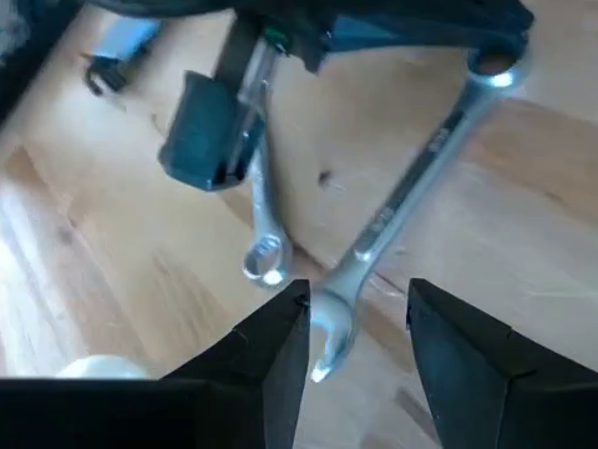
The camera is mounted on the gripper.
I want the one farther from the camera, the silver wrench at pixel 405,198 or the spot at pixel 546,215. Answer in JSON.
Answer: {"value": "silver wrench at pixel 405,198"}
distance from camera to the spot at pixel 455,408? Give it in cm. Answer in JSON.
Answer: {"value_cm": 7}
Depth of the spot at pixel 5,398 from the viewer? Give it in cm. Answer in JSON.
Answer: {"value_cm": 4}
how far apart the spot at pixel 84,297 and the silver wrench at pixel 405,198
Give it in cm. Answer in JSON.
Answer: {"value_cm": 20}
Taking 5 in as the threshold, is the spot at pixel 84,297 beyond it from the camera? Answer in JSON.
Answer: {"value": true}
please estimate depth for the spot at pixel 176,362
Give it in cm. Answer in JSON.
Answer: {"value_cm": 19}
